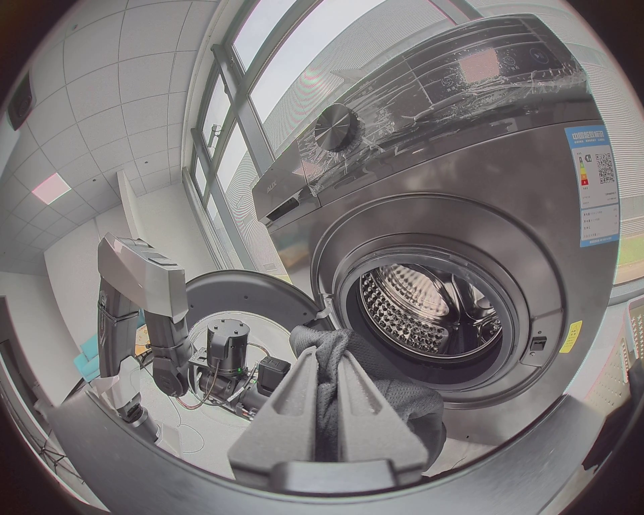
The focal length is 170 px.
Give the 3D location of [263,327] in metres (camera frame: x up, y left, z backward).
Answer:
(-0.153, 0.130, -0.351)

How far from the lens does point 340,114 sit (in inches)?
6.64

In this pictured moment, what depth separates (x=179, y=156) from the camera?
2.424 meters

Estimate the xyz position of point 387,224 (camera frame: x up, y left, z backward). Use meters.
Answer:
(0.042, -0.084, -0.215)

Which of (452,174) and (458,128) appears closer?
(458,128)

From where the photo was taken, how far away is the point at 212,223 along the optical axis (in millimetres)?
3277

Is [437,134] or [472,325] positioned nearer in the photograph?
[437,134]

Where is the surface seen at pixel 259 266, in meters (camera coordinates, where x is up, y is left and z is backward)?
(-0.136, 0.937, -2.474)

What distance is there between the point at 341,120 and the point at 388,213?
12.5cm

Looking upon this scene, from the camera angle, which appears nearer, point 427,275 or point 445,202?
point 445,202

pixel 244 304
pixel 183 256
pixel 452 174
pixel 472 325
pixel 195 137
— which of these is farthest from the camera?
pixel 183 256

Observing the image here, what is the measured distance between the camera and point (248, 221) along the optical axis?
212.0 centimetres

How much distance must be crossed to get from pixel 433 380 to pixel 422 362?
65 mm

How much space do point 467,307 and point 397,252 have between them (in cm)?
44.4

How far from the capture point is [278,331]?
0.359m

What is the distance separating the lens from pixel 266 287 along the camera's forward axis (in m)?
0.343

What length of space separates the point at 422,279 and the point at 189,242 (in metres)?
4.165

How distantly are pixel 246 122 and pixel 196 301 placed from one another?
1498mm

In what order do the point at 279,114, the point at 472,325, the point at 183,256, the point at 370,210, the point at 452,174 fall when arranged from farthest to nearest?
the point at 183,256 → the point at 279,114 → the point at 472,325 → the point at 370,210 → the point at 452,174

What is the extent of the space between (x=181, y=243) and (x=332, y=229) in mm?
4127

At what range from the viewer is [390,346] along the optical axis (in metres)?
0.390

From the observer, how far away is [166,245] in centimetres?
288.4

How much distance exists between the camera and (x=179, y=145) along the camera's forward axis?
2154 mm
